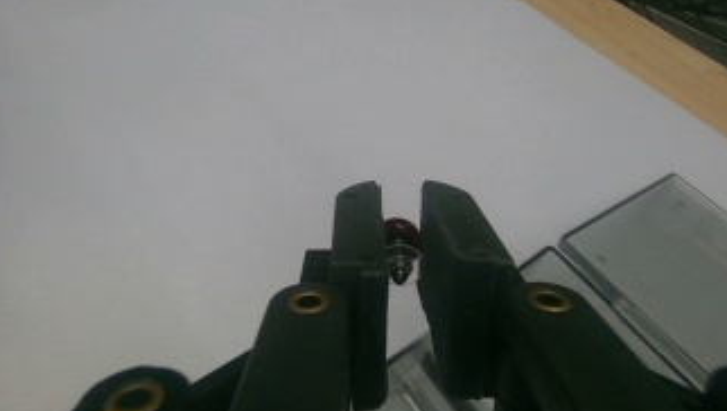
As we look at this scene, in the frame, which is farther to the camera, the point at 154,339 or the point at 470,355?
the point at 154,339

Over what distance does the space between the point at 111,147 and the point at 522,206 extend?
22.7 cm

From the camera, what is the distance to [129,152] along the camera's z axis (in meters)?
0.27

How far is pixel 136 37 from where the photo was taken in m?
0.32

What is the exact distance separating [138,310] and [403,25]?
0.26m

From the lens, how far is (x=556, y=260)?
196 millimetres

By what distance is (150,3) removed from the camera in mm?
345

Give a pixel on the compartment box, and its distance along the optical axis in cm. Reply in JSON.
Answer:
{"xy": [682, 269], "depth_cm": 24.7}

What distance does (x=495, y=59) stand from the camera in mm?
333

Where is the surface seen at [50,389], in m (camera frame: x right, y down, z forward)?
(-0.125, 0.074, 0.193)

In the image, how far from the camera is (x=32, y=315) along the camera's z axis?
21.0cm

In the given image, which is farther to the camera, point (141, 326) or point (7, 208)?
point (7, 208)

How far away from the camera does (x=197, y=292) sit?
0.730 feet

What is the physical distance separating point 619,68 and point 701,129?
6.4cm

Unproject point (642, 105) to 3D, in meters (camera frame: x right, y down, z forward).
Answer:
(0.178, -0.064, 0.316)

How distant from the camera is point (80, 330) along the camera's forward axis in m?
0.21

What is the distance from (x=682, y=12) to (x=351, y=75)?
1803 mm

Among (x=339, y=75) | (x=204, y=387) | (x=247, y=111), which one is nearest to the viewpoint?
(x=204, y=387)
